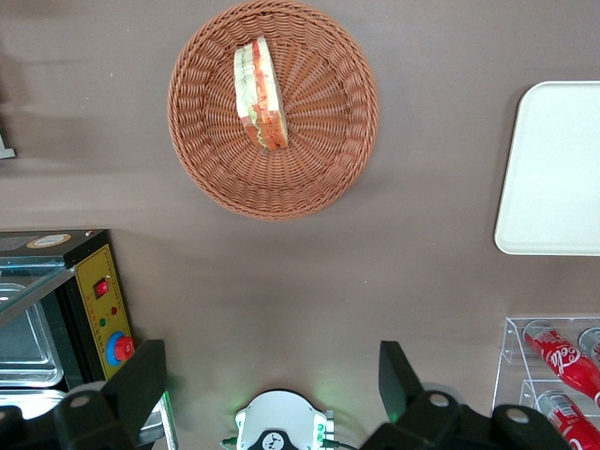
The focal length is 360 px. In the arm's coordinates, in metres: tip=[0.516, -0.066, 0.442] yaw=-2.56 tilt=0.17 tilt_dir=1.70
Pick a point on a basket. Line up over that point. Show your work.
Basket: pixel (319, 169)
Spot straight below the gripper: (312, 178)
Gap right in the picture ≈ 0.009 m
Gap up in the picture ≈ 0.014 m
Picture right, in the arm's axes = (cos(yaw), sin(yaw)) = (cos(-2.56), sin(-2.56)) = (-0.836, -0.549)
Picture up, in the arm's axes = (-sin(yaw), cos(yaw)) = (0.549, -0.836)
Move = gap right · picture right + gap up · picture up = 0.009 · (-0.836, -0.549) + 0.014 · (0.549, -0.836) = (0.000, -0.017) m
Goal = tip + move = (0.516, -0.066) + (0.000, -0.017) = (0.516, -0.083) m
Distance to move = √(0.000² + (-0.017)²) = 0.017 m
Already lined up (within 0.02 m)? 0.017 < 0.02, so yes
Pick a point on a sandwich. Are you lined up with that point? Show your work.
Sandwich: pixel (260, 94)
Spot straight below the gripper: (312, 178)
Gap right in the picture ≈ -0.060 m
Gap up in the picture ≈ 0.121 m
Picture right, in the arm's axes = (cos(yaw), sin(yaw)) = (cos(-2.56), sin(-2.56)) = (-0.836, -0.549)
Picture up, in the arm's axes = (-sin(yaw), cos(yaw)) = (0.549, -0.836)
Move = gap right · picture right + gap up · picture up = -0.060 · (-0.836, -0.549) + 0.121 · (0.549, -0.836) = (0.117, -0.068) m
Goal = tip + move = (0.516, -0.066) + (0.117, -0.068) = (0.633, -0.134) m
Distance to move = √(0.117² + (-0.068)²) = 0.135 m
Lined up (within 0.02 m)? 0.135 ≥ 0.02, so no
